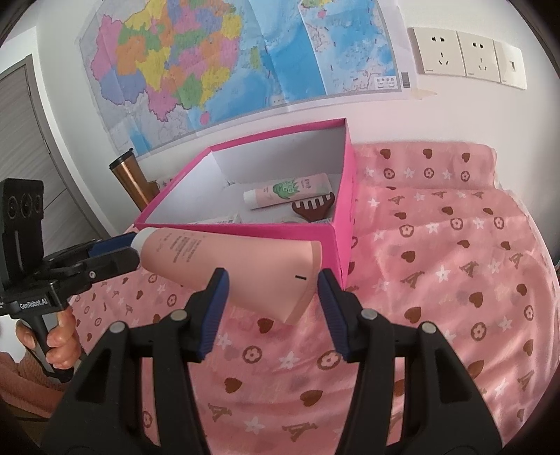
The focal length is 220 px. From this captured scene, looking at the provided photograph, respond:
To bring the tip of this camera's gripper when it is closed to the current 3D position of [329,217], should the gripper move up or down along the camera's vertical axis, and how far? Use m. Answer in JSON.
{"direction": "up", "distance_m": 0.041}

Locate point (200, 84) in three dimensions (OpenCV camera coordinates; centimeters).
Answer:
(-15.4, -29.3, 38.2)

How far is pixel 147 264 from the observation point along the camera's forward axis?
164 millimetres

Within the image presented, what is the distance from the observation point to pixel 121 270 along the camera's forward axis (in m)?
0.123

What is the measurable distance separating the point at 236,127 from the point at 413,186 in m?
0.367

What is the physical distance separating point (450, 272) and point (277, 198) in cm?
27.9

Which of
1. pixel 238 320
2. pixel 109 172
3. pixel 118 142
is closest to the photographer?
pixel 238 320

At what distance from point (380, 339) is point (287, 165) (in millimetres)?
373

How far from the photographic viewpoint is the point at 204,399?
6.15 inches

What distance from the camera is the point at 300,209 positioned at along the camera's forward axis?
0.320 meters

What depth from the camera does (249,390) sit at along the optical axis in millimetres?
159

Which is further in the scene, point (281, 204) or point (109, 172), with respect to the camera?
point (109, 172)

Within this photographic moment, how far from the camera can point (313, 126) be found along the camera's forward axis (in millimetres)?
330

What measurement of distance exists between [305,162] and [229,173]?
0.175 metres

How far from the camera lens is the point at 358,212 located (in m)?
0.300

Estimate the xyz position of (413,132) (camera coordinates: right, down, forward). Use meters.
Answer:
(0.248, -0.154, 0.294)

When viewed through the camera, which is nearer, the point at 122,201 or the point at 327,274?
the point at 327,274

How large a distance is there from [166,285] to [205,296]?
265 millimetres

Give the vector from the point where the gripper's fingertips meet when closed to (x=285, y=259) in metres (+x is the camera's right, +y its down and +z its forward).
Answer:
(0.007, -0.013, 0.001)

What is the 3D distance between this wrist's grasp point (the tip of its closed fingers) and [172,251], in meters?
0.086

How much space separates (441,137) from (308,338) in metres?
0.381

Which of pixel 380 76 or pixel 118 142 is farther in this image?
pixel 118 142

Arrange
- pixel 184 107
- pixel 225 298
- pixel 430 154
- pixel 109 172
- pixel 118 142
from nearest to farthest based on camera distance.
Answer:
pixel 225 298 < pixel 430 154 < pixel 184 107 < pixel 118 142 < pixel 109 172

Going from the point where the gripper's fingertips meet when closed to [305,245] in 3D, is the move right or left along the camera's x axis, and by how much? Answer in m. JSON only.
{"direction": "right", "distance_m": 0.021}

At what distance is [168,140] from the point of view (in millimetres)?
523

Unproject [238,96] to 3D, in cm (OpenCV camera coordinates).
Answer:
(-6.7, -24.7, 37.6)

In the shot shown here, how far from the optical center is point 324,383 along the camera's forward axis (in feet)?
0.479
